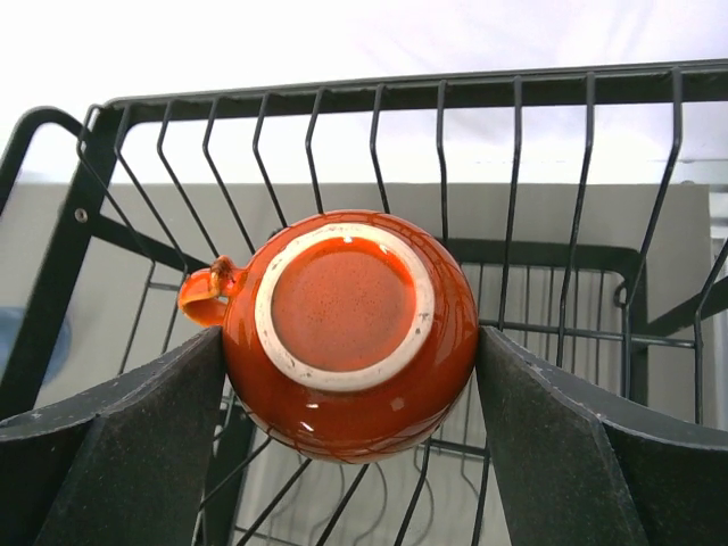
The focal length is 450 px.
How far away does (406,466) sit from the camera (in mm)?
345

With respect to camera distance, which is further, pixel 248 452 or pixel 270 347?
pixel 248 452

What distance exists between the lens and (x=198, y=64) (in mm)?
369

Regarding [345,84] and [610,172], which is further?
[610,172]

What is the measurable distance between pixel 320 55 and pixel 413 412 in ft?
1.001

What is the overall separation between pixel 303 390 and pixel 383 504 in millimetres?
274

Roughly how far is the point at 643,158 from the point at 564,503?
36.7 centimetres

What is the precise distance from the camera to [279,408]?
4.67 inches

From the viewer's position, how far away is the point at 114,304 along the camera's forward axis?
0.493 metres

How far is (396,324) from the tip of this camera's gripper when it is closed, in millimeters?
36

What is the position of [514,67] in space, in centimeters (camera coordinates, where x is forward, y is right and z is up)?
(31.2, 10.7, 14.8)

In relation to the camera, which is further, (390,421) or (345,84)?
(345,84)

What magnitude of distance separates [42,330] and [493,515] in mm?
304

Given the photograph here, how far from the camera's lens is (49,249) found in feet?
0.650

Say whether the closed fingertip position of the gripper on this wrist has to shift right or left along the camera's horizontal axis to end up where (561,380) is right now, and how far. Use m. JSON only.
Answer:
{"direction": "right", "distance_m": 0.047}

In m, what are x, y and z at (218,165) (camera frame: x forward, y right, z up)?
(0.503, -0.164, 0.126)

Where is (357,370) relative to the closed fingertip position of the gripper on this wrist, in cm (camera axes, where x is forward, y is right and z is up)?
(-3.9, 0.2, -0.3)

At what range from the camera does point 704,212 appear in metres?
0.339

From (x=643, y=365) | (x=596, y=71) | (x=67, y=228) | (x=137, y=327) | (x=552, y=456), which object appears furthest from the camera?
(x=137, y=327)

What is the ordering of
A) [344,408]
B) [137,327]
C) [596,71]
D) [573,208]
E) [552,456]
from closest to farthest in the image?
[552,456]
[344,408]
[596,71]
[573,208]
[137,327]

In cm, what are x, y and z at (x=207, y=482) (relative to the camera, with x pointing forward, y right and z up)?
(33.1, -11.7, -15.4)

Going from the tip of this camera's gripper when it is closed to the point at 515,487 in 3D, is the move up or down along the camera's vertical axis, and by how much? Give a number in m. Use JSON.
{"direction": "down", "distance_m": 0.033}

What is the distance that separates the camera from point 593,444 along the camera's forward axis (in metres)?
0.074

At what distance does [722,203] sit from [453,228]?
20.5 centimetres

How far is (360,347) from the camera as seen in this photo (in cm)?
11.5

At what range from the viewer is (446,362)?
120 mm

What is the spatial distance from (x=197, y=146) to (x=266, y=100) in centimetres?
37.2
